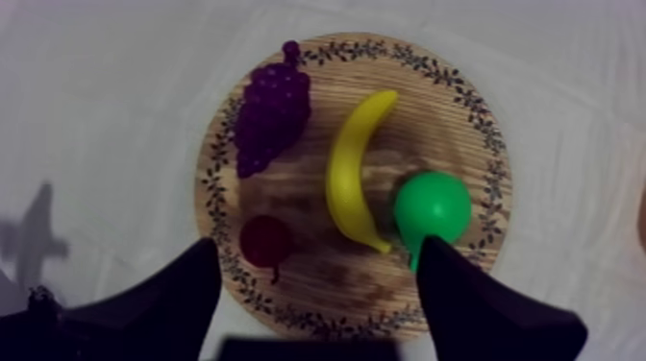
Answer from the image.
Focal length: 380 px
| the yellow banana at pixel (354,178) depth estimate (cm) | 32.0 |
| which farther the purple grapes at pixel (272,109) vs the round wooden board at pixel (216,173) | round wooden board |
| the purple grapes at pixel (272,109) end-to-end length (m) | 0.124 |
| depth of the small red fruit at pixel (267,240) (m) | 0.318 |
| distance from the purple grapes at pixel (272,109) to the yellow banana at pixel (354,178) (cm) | 9.1 |
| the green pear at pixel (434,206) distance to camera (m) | 0.288 |
